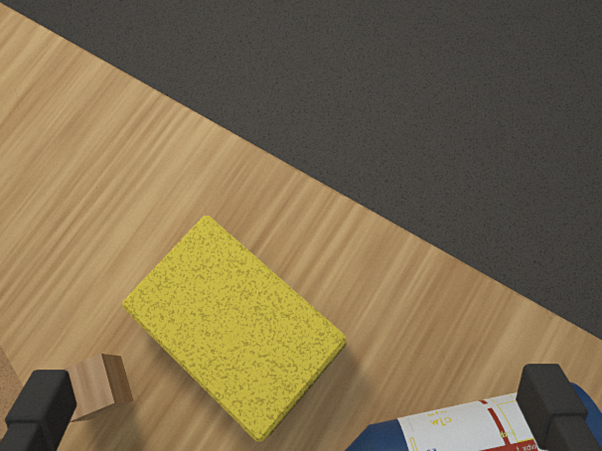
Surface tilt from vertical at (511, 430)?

Around 54 degrees.

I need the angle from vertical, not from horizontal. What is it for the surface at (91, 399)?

Around 90 degrees.

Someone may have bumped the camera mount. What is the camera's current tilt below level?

Around 73 degrees.

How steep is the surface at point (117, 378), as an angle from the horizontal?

Around 90 degrees.

